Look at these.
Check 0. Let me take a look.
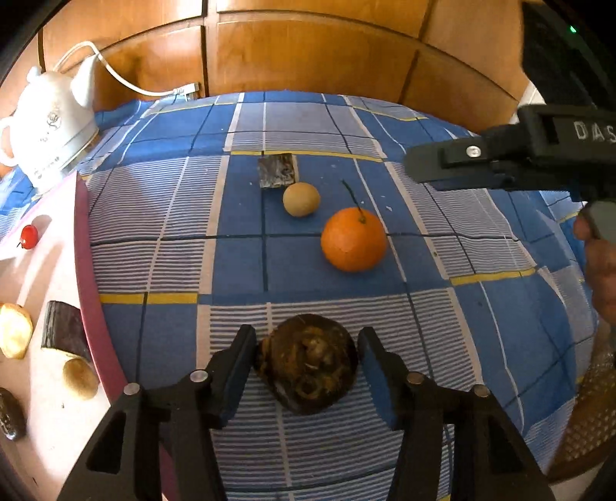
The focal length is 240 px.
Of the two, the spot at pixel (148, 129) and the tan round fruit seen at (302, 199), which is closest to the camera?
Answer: the tan round fruit seen at (302, 199)
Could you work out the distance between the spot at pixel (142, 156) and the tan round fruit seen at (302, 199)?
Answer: about 0.196 m
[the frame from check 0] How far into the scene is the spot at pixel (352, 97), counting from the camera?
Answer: about 0.339 m
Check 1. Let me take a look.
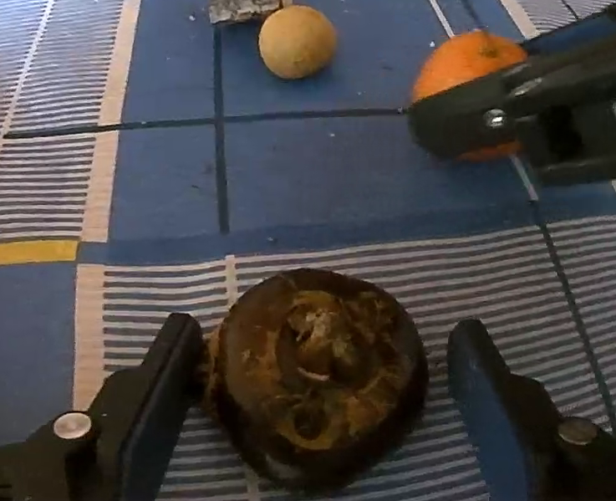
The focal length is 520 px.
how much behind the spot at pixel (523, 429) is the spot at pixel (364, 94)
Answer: about 0.096 m
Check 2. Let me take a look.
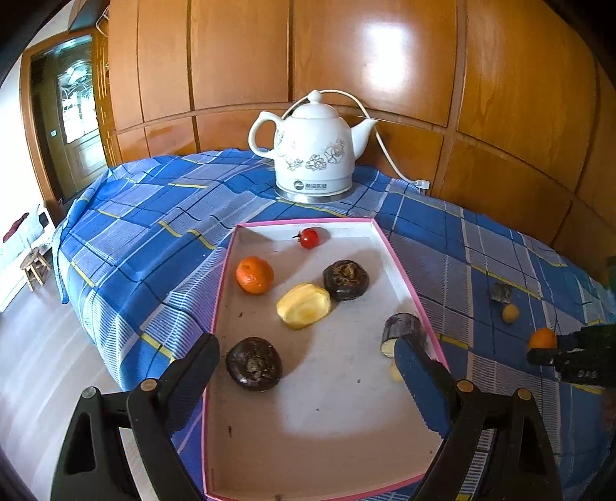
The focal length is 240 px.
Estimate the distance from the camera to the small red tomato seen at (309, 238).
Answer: about 0.296 m
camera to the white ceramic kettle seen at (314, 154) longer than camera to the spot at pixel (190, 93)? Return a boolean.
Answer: false
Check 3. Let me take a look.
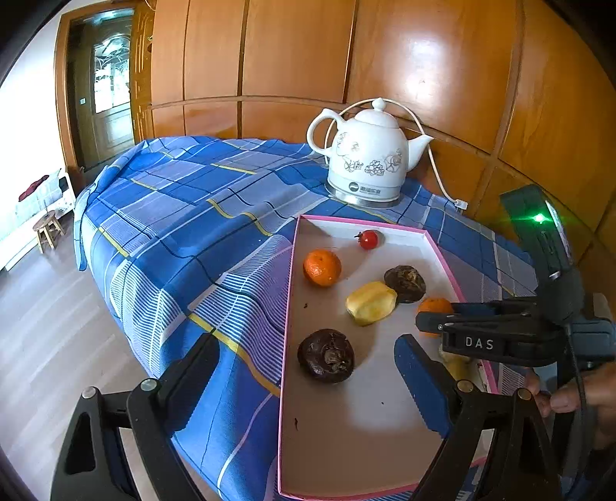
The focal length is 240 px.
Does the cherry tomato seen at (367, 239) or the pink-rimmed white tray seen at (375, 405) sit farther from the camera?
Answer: the cherry tomato
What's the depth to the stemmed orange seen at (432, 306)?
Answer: about 0.204 m
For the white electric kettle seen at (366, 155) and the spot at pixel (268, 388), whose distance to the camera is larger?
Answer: the white electric kettle seen at (366, 155)
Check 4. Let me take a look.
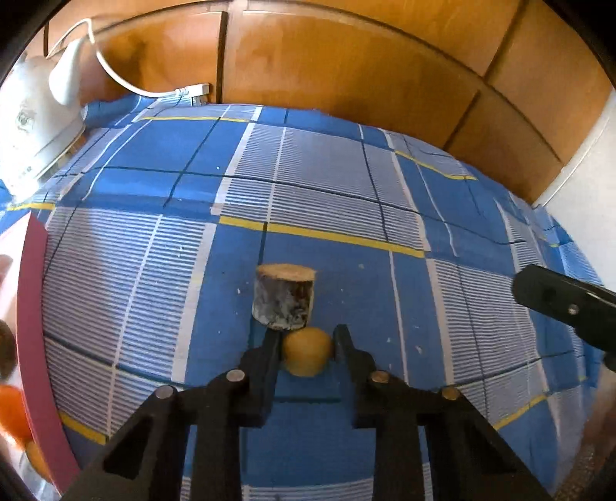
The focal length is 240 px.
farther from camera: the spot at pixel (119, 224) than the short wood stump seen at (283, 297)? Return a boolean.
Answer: true
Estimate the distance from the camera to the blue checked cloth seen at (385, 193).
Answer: about 0.212 m
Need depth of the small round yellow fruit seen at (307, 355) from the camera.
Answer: about 0.103 m
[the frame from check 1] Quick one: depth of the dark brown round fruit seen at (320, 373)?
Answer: about 0.098 m
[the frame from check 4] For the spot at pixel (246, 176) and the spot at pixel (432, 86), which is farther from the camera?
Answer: the spot at pixel (432, 86)
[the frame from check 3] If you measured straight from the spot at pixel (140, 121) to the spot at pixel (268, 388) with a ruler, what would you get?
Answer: about 2.632 m
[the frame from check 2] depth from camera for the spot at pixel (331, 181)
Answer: about 0.384 m
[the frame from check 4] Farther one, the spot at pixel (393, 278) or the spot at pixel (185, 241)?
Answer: the spot at pixel (393, 278)
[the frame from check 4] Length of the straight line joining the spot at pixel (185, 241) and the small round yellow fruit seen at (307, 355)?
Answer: about 0.105 m
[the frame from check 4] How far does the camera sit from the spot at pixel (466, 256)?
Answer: about 0.199 m
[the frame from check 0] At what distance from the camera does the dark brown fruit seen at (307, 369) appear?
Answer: about 0.093 m
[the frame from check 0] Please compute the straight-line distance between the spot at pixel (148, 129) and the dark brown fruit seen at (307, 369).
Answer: about 0.343 m
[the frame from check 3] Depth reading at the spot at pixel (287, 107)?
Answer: about 0.574 m
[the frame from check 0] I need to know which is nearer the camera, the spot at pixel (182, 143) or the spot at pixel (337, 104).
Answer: the spot at pixel (182, 143)
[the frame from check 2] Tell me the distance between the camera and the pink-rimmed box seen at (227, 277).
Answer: about 0.243 m
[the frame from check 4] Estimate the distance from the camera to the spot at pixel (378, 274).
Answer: about 0.163 m
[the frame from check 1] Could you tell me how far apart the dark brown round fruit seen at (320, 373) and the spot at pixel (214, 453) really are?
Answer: about 0.035 m
